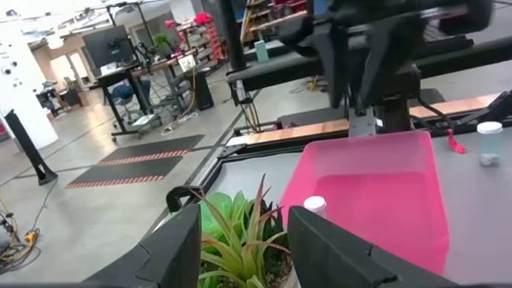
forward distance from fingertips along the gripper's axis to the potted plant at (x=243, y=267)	8.6 centimetres
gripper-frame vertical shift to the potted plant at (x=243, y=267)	Down: 8.9 centimetres
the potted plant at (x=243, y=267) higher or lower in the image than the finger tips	Lower
